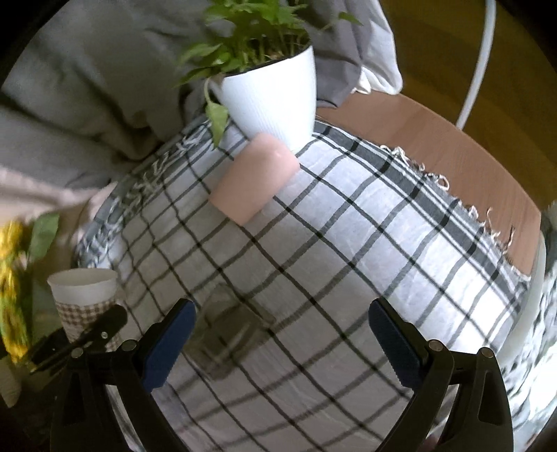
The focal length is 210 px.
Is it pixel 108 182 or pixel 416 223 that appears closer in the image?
pixel 416 223

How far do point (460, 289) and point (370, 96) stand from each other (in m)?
0.38

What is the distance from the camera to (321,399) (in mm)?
188

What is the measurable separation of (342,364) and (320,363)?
0.077 ft

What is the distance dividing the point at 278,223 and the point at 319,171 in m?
0.10

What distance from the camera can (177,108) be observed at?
0.932ft

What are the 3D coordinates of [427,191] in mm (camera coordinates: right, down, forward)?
(198, -65, 238)

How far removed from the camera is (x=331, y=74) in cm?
29.0

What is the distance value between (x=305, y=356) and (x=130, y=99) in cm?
41.5

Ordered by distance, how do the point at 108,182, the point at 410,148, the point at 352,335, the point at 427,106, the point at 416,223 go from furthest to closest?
the point at 108,182
the point at 427,106
the point at 410,148
the point at 416,223
the point at 352,335

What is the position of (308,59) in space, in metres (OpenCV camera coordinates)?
(0.031, -0.209, 0.183)

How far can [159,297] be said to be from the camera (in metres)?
0.28

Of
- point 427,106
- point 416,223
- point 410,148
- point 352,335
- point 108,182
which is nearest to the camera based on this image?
point 352,335

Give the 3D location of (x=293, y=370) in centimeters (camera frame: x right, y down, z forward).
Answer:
(1.4, 14.7, 20.7)

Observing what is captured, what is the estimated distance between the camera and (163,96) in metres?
0.24

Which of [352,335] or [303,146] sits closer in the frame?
[352,335]

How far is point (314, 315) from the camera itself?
0.23 m

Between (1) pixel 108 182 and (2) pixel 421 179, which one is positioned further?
(1) pixel 108 182

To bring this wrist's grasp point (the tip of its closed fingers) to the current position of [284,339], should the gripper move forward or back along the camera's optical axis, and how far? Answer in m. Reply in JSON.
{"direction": "forward", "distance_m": 0.093}

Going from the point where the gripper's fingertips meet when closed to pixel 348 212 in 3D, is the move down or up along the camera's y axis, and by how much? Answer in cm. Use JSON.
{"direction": "up", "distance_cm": 7.0}

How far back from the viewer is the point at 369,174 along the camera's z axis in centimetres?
26.8

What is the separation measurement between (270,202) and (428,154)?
0.26 metres

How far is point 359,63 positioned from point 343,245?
316 mm

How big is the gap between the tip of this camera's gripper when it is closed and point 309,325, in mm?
114

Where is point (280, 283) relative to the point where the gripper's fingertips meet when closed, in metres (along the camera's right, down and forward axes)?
(-0.003, 0.015, 0.117)

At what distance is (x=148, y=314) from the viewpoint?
0.27 m

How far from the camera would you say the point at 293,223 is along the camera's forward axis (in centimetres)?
27.0
